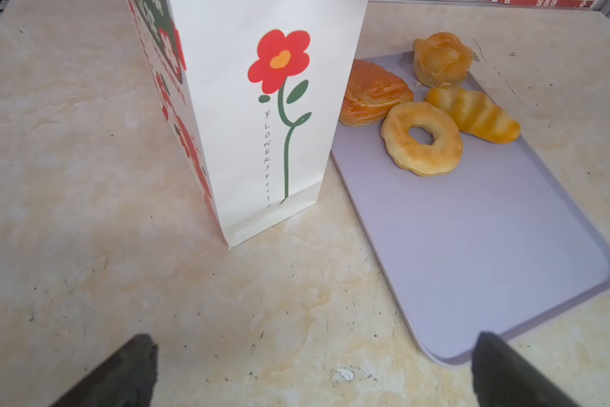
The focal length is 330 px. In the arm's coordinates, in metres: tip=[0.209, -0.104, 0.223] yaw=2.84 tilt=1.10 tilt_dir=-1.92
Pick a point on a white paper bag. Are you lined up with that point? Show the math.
White paper bag: pixel (259, 82)
Going straight down, the gripper lands at: (282, 398)
Gap right in the picture: about -0.027 m
Gap up in the picture: about 0.131 m
Picture right, in the arm's axes = (cos(yaw), sin(yaw)) = (cos(2.84), sin(2.84)) = (-0.955, 0.297)
Picture up, in the arm's axes = (-sin(yaw), cos(yaw)) = (-0.297, -0.955)
Move = gap right * picture right + gap up * picture up = -0.027 * (-0.955, 0.297) + 0.131 * (-0.297, -0.955) = (-0.013, -0.133) m
Target = tip + move = (0.209, -0.104) + (-0.013, -0.133) = (0.196, -0.237) m
Length of the move = sqrt((-0.013)^2 + (-0.133)^2) = 0.134 m
Lined up (within 0.02 m)? 0.134 >= 0.02, so no
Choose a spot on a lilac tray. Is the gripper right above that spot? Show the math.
Lilac tray: pixel (496, 242)
Going straight down, the gripper lands at: (282, 398)
Gap right in the picture: about 0.234 m
Gap up in the picture: about 0.137 m
Picture right, in the arm's axes = (cos(yaw), sin(yaw)) = (cos(2.84), sin(2.84)) = (-0.955, 0.297)
Picture up, in the arm's axes = (-sin(yaw), cos(yaw)) = (-0.297, -0.955)
Move = gap right * picture right + gap up * picture up = 0.234 * (-0.955, 0.297) + 0.137 * (-0.297, -0.955) = (-0.264, -0.061) m
Target = tip + move = (0.209, -0.104) + (-0.264, -0.061) = (-0.055, -0.165) m
Length of the move = sqrt((-0.264)^2 + (-0.061)^2) = 0.271 m
Lined up (within 0.02 m)? 0.271 >= 0.02, so no
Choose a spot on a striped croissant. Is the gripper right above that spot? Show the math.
Striped croissant: pixel (472, 114)
Going straight down, the gripper lands at: (282, 398)
Gap right in the picture: about 0.236 m
Gap up in the picture: about 0.293 m
Picture right, in the arm's axes = (cos(yaw), sin(yaw)) = (cos(2.84), sin(2.84)) = (-0.955, 0.297)
Picture up, in the arm's axes = (-sin(yaw), cos(yaw)) = (-0.297, -0.955)
Move = gap right * picture right + gap up * picture up = 0.236 * (-0.955, 0.297) + 0.293 * (-0.297, -0.955) = (-0.312, -0.210) m
Target = tip + move = (0.209, -0.104) + (-0.312, -0.210) = (-0.103, -0.314) m
Length of the move = sqrt((-0.312)^2 + (-0.210)^2) = 0.376 m
Lined up (within 0.02 m)? 0.376 >= 0.02, so no
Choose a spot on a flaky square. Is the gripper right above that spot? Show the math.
Flaky square: pixel (373, 92)
Going straight down, the gripper lands at: (282, 398)
Gap right in the picture: about 0.098 m
Gap up in the picture: about 0.303 m
Picture right, in the arm's axes = (cos(yaw), sin(yaw)) = (cos(2.84), sin(2.84)) = (-0.955, 0.297)
Picture up, in the arm's axes = (-sin(yaw), cos(yaw)) = (-0.297, -0.955)
Move = gap right * picture right + gap up * picture up = 0.098 * (-0.955, 0.297) + 0.303 * (-0.297, -0.955) = (-0.184, -0.260) m
Target = tip + move = (0.209, -0.104) + (-0.184, -0.260) = (0.025, -0.364) m
Length of the move = sqrt((-0.184)^2 + (-0.260)^2) = 0.319 m
Lined up (within 0.02 m)? 0.319 >= 0.02, so no
